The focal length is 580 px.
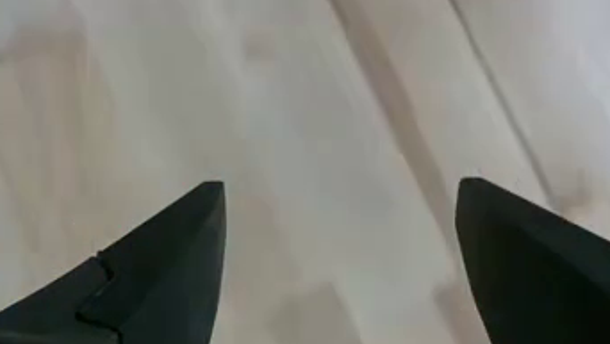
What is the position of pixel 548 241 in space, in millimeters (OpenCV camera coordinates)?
(33, 9, 79)

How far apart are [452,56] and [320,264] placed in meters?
0.10

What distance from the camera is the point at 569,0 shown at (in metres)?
0.23

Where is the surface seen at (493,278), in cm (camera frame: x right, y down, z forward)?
(3.0, 1.7, 9.3)

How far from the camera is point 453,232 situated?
0.741 feet

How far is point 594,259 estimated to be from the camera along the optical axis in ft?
0.24

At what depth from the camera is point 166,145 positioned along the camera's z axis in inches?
8.49

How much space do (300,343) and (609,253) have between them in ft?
0.52

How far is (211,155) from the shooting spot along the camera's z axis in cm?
21.7

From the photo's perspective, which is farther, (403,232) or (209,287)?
(403,232)

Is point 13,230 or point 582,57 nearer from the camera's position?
point 13,230

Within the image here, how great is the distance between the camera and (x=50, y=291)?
68mm

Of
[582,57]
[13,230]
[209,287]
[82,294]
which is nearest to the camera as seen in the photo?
[82,294]

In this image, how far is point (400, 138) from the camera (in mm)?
224

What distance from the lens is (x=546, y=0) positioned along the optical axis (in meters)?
0.23

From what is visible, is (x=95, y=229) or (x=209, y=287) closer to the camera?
(x=209, y=287)

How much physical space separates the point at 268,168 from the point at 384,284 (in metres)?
0.06

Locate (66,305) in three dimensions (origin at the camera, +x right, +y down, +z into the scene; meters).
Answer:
(-0.026, 0.014, 0.065)

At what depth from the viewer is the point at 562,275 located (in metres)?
0.07

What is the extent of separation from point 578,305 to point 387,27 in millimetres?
169

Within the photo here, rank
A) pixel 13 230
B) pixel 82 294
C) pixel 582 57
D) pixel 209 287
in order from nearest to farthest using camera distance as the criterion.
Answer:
1. pixel 82 294
2. pixel 209 287
3. pixel 13 230
4. pixel 582 57

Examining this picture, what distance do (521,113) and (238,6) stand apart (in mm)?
119

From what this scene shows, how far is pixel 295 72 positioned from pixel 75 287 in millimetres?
162
